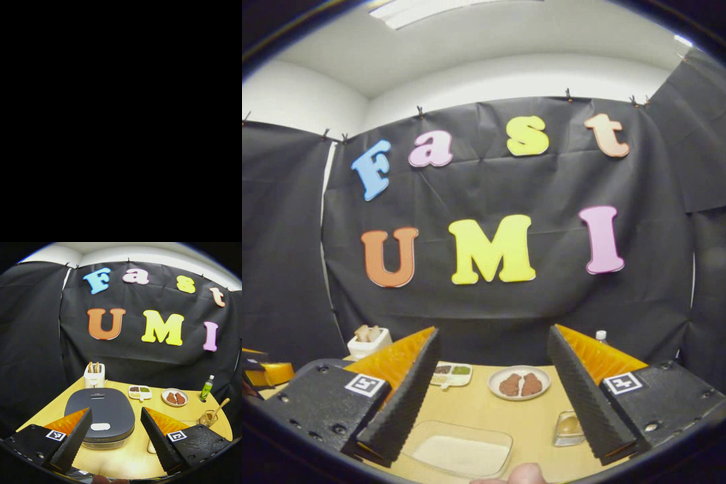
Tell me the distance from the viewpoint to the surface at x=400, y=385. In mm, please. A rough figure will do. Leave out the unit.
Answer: 72
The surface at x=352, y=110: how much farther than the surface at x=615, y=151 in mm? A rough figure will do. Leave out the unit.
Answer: 631
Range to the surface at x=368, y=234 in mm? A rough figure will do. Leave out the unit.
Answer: 947
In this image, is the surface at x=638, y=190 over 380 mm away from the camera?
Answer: Yep.
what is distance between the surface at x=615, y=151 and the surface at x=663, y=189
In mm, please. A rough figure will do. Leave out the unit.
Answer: 312
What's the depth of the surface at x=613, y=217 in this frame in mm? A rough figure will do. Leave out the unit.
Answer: 789
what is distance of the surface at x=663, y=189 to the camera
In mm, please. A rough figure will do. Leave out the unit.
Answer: 719
